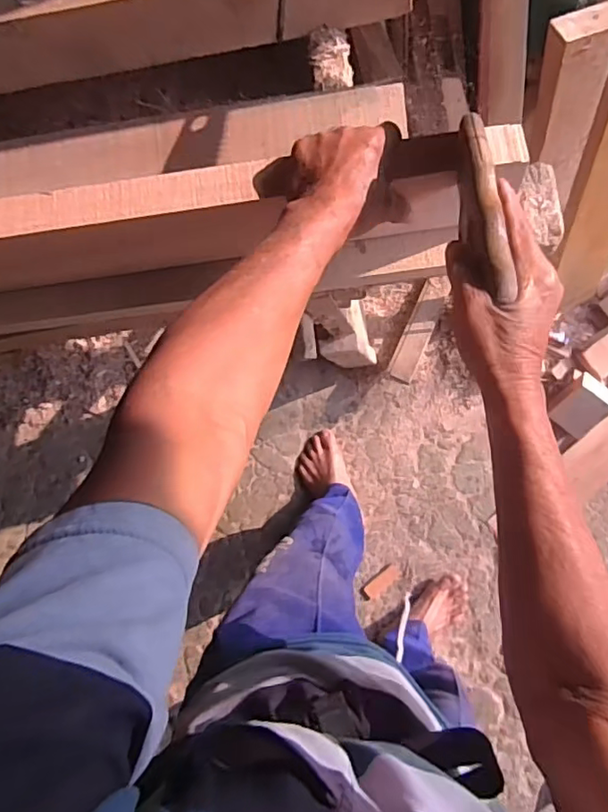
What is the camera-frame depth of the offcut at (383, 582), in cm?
130.9
